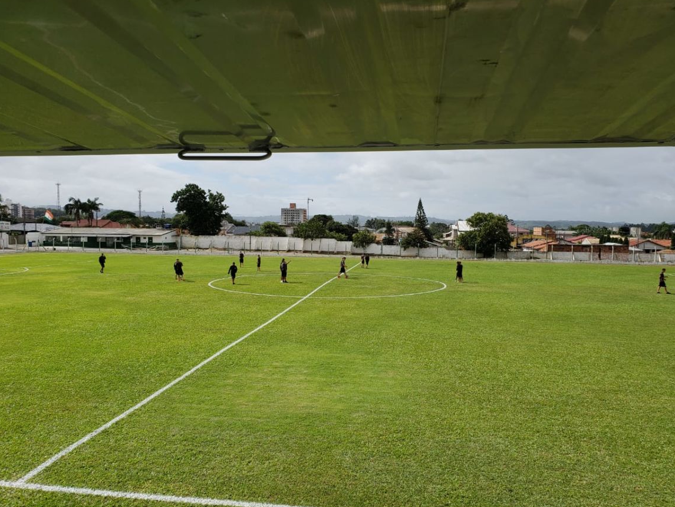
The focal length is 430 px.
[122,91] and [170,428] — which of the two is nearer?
[122,91]

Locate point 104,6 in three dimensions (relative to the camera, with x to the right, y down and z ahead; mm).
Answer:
(-1011, -1066, 1893)

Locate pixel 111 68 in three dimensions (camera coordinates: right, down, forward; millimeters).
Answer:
(-1290, -1057, 2494)

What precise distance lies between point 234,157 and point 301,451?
5.09 m

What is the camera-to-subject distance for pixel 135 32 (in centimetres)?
210

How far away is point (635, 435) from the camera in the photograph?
7.35 meters

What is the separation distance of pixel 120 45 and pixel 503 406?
28.8 feet

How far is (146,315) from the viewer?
17.7 meters

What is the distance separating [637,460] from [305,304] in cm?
1517

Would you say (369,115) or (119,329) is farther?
(119,329)

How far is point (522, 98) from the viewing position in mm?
2767

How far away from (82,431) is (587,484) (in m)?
7.94

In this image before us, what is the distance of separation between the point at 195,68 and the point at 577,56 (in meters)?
2.04

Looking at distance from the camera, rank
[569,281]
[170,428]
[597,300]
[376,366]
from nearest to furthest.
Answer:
[170,428] < [376,366] < [597,300] < [569,281]

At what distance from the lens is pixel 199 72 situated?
2.52m

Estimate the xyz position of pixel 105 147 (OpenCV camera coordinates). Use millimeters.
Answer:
(-2281, -1040, 4276)

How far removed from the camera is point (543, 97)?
8.92 feet

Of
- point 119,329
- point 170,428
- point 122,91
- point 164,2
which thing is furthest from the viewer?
point 119,329

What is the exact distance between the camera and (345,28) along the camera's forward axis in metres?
2.02

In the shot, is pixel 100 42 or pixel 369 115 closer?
pixel 100 42

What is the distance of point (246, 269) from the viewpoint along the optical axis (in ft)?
131

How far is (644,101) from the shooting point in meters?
2.71

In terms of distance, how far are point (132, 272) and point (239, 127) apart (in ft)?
118
